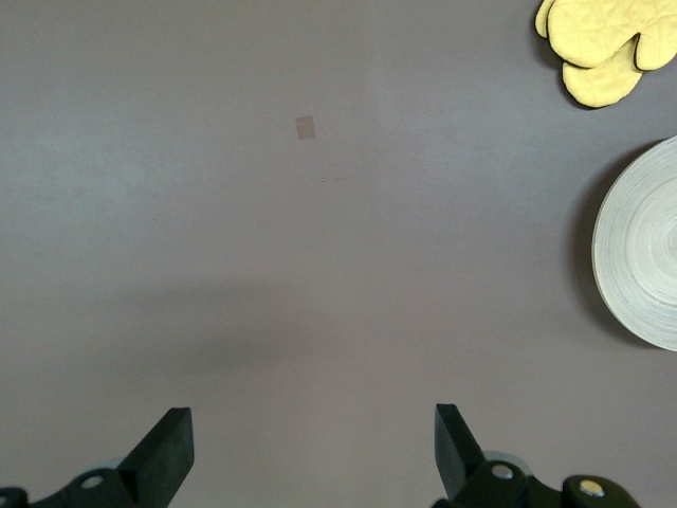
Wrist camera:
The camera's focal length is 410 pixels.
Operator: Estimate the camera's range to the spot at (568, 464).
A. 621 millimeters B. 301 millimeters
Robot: A
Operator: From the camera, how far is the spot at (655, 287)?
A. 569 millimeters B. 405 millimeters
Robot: A
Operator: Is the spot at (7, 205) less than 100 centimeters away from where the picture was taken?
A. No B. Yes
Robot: B
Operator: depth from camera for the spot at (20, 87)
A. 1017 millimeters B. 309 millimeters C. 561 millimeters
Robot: C
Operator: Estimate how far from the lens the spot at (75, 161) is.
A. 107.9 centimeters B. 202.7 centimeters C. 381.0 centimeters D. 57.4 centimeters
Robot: D
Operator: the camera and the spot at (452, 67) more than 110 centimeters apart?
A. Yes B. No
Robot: B
